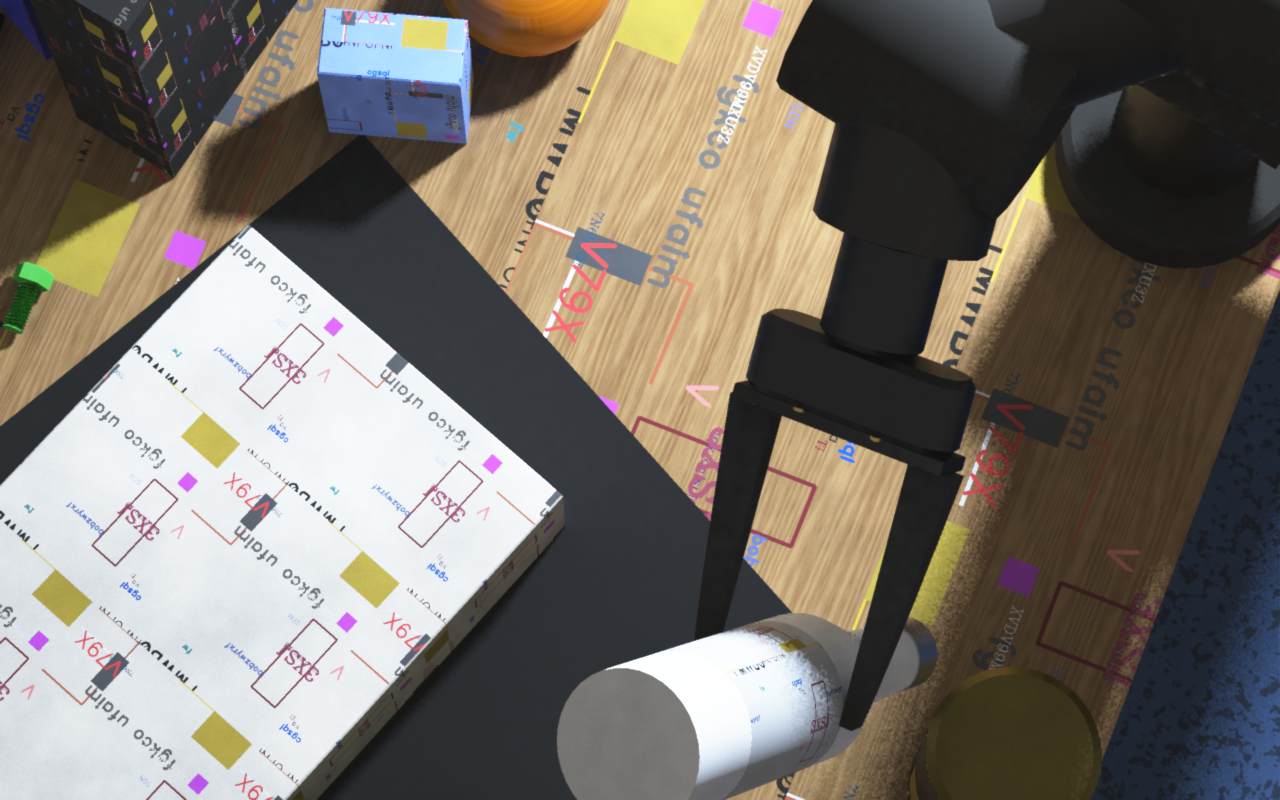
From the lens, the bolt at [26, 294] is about 6 feet away.
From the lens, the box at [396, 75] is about 6 feet away.
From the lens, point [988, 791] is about 5 feet away.
